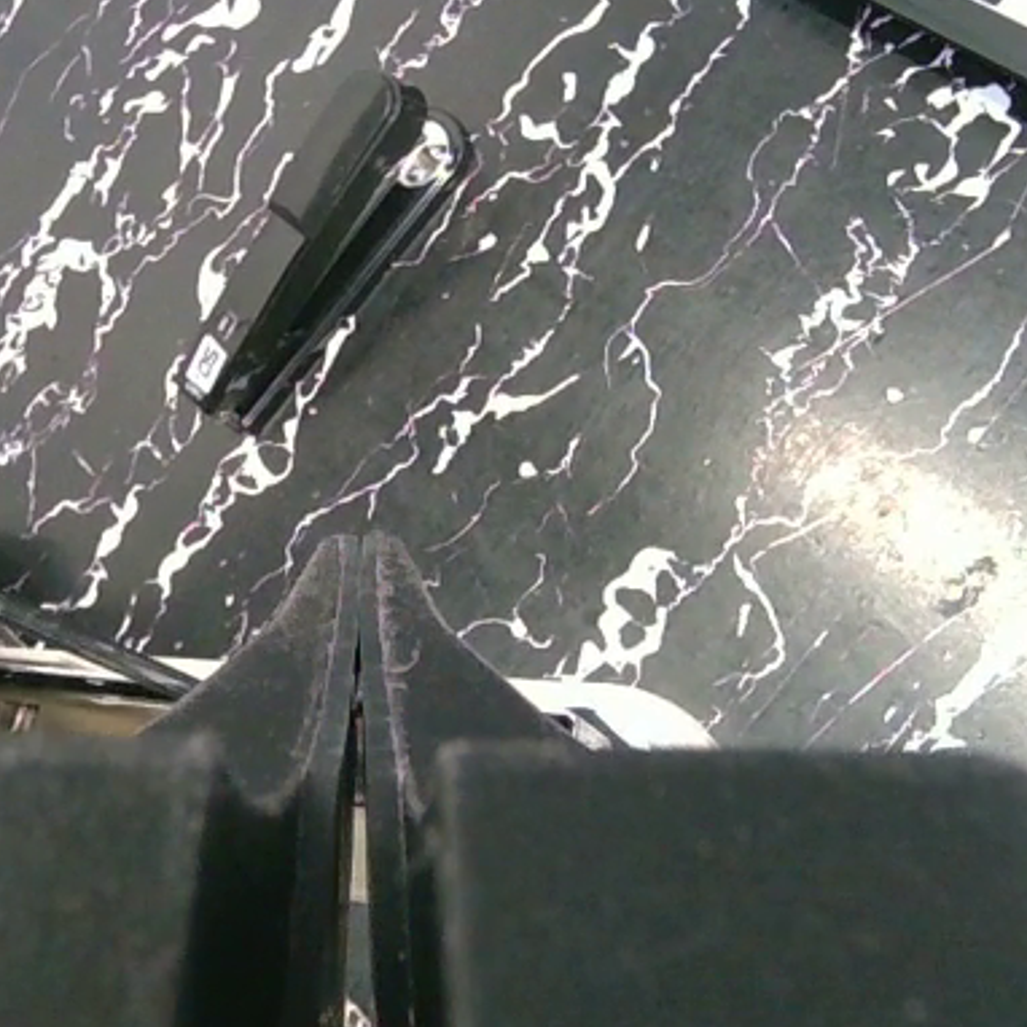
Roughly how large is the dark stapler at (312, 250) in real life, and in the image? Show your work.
Real span ≈ 14.0 cm
Edges: (200, 401), (424, 102)
Span in pixels = √((424 - 200)² + (401 - 102)²) = 374 px
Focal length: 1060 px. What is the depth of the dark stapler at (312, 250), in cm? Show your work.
Depth = focal length × real span / span in pixels = 1060 × 14.0 / 374 = 39.7 cm
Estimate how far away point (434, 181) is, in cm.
41.8
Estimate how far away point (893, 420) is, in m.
0.35
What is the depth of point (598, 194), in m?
0.40
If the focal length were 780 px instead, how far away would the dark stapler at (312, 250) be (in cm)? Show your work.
Depth = focal length × real span / span in pixels = 780 × 14.0 / 374 = 29.2 cm
